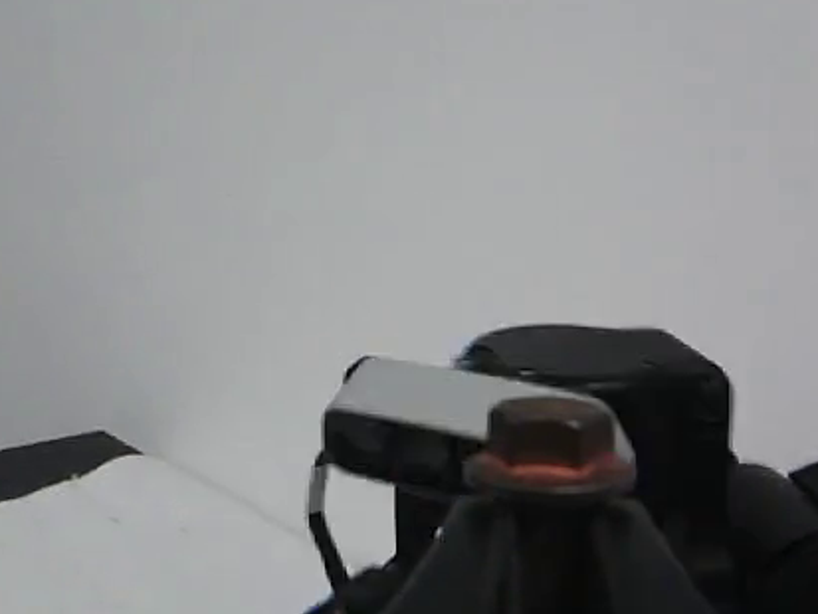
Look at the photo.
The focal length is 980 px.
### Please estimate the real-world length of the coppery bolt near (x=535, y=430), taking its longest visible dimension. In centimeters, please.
1.4 cm

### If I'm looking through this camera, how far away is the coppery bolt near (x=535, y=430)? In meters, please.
0.108 m

